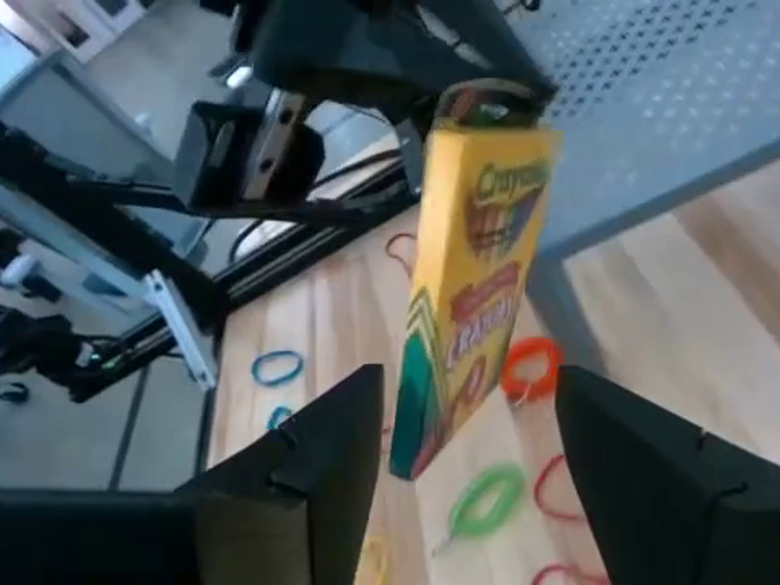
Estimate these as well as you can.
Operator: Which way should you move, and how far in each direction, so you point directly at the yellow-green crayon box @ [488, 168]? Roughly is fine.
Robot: right 0 centimetres and up 4 centimetres
